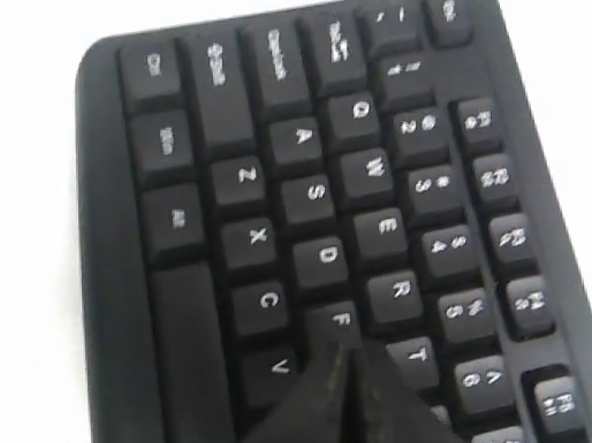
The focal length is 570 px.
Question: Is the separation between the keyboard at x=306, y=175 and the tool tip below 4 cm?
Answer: No

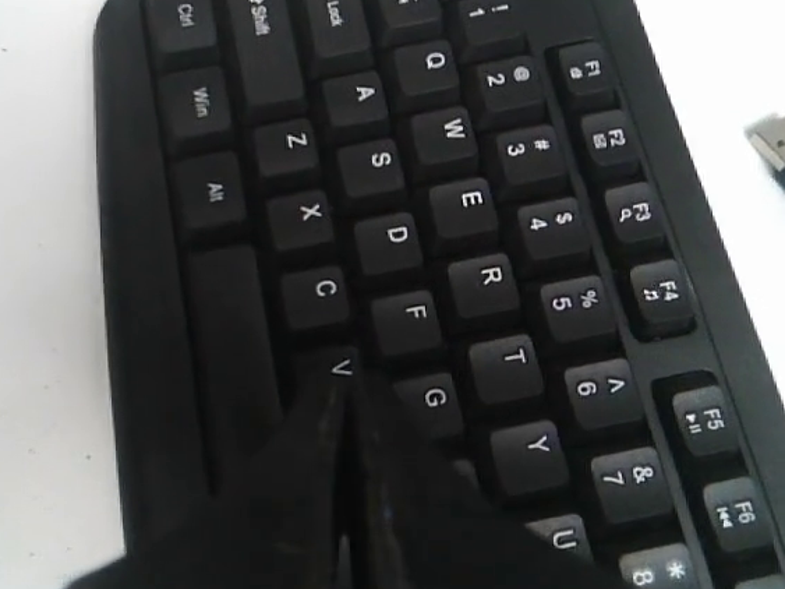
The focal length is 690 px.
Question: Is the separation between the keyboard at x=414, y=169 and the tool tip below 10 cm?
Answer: Yes

